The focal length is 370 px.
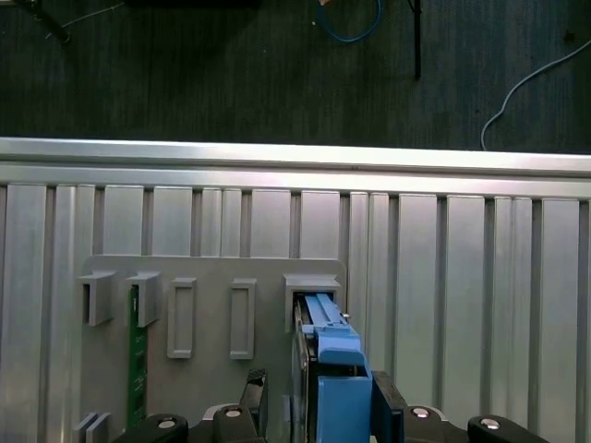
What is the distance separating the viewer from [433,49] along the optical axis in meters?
1.146

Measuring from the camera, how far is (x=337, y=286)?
251 mm

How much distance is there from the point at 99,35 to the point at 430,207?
1.231 metres

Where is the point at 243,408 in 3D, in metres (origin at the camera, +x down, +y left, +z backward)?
(0.054, 0.015, -0.107)

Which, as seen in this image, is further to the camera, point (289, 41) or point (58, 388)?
point (289, 41)

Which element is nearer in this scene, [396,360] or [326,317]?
[326,317]

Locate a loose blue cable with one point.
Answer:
(350,40)

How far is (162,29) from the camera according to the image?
1.121m

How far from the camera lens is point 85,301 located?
26.3 centimetres

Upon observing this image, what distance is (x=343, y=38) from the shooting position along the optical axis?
3.724 ft

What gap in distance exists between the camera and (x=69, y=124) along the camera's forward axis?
1.110 meters

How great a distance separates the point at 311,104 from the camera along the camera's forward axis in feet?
3.695

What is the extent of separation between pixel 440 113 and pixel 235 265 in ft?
3.493

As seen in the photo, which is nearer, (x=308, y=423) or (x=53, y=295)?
(x=308, y=423)

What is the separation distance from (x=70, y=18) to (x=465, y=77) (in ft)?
4.096

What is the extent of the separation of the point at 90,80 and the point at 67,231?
1.042 metres

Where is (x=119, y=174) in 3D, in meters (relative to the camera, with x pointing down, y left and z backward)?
(-0.041, 0.142, -0.293)

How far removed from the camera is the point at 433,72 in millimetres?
1144
